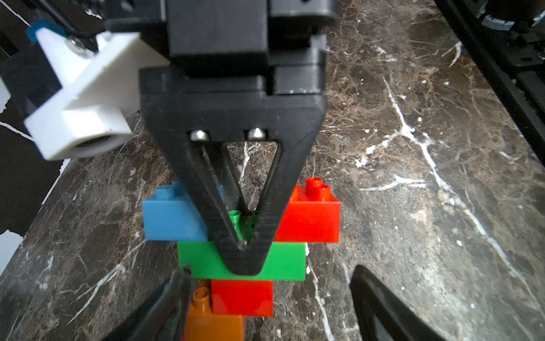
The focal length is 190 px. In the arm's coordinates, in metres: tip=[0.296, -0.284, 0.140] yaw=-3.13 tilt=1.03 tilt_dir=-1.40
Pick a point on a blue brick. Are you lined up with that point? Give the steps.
Blue brick: at (173, 220)
Going straight down, the gripper lands at: (268, 273)
Error right in the picture ≈ -0.040 m
Error up in the picture ≈ 0.020 m
Picture right, in the arm's axes = (cos(yaw), sin(yaw)) = (cos(-3.13), sin(-3.13)) = (-1.000, -0.012)
Picture up, in the arm's axes = (-sin(yaw), cos(yaw)) = (0.012, -1.000)
Move = error right × picture right + error up × picture up = -0.040 × (-1.000, -0.012) + 0.020 × (0.012, -1.000) = (0.040, -0.020) m
Target = tip + move = (0.296, -0.284) + (0.040, -0.020) = (0.336, -0.304) m
Length of the move = √(0.040² + (-0.020)²) = 0.045 m
Lined up (within 0.02 m)? 0.045 ≥ 0.02, so no
